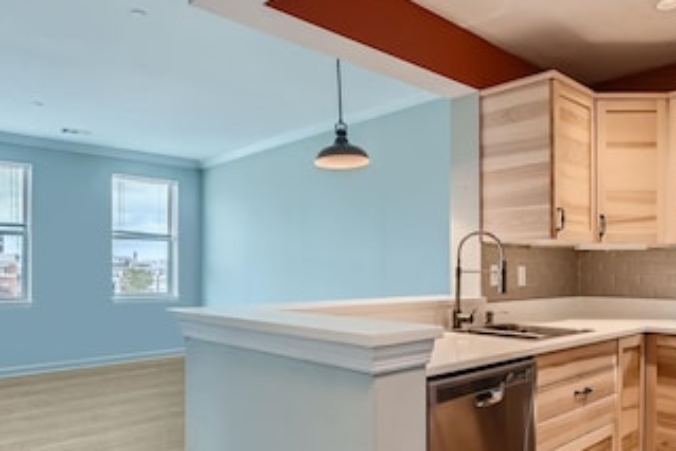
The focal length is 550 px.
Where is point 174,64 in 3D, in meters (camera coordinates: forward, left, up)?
(3.99, 1.10, 1.08)

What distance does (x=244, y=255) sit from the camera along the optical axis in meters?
6.69

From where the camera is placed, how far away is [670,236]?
2.96 m

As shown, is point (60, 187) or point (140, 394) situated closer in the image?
point (140, 394)

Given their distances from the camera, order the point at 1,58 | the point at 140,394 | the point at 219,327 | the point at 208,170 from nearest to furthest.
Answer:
the point at 219,327 → the point at 1,58 → the point at 140,394 → the point at 208,170

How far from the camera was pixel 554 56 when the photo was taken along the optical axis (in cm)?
337

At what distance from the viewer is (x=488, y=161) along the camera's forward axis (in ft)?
10.2

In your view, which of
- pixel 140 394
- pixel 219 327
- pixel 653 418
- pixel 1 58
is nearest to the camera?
pixel 219 327

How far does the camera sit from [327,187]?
18.3ft

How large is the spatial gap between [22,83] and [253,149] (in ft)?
8.45

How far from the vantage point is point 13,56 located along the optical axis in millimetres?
3885

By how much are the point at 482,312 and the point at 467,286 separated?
348mm

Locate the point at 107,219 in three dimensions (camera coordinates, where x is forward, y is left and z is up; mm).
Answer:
(6704, 2678, 38)

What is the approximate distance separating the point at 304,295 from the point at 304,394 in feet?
14.5

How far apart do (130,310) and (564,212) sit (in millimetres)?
5509

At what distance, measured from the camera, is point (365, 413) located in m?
1.29

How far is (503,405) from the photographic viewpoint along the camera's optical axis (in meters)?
1.79

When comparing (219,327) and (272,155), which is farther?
(272,155)

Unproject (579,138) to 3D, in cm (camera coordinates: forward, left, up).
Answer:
(301, -133, 46)

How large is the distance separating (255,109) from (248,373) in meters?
3.71

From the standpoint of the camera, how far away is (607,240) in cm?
304

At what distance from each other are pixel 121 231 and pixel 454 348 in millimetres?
5805

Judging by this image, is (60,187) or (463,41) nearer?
(463,41)
